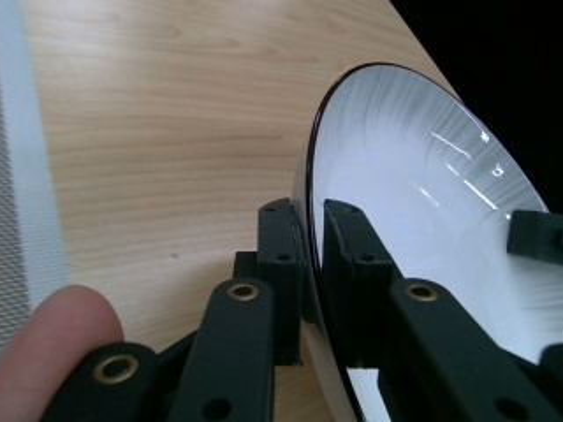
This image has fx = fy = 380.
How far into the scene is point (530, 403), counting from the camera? 4.7 cm.
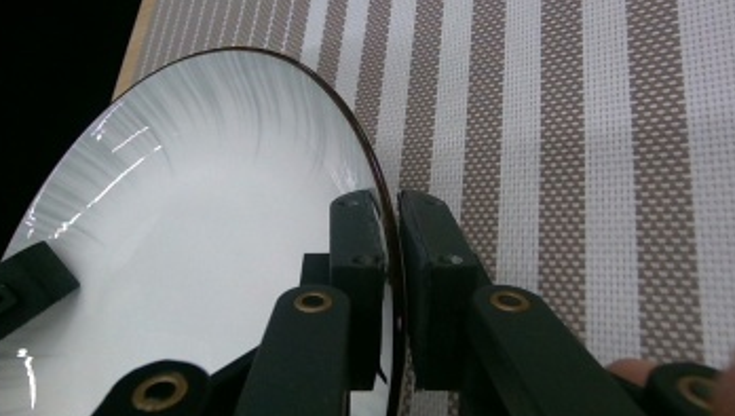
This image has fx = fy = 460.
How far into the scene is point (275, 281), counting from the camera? 14.1 cm.
